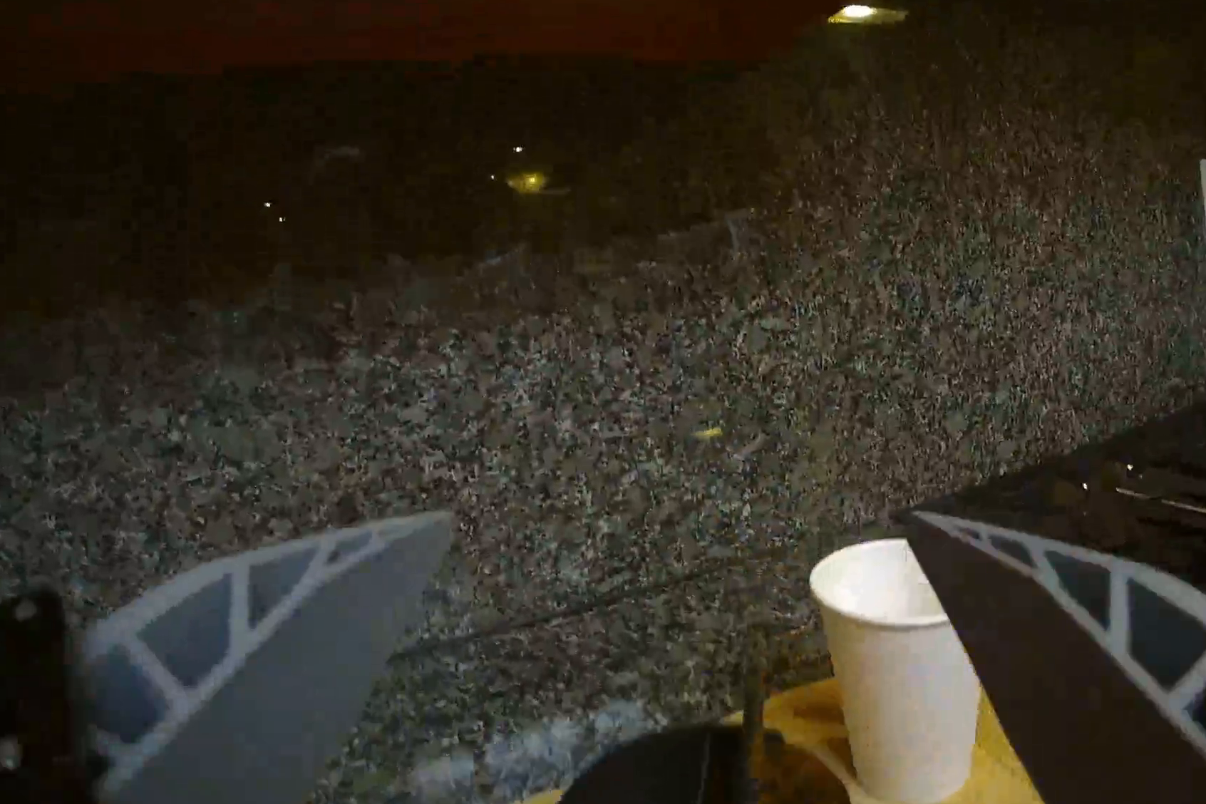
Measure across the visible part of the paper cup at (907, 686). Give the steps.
Actual size ~ 12.8 cm
Edges: (872, 542), (935, 800)
Apparent size = sqrt((935 - 872)**2 + (800 - 542)**2) = 266 px
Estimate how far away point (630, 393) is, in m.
0.582
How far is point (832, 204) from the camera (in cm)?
65.6
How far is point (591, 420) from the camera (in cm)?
57.0
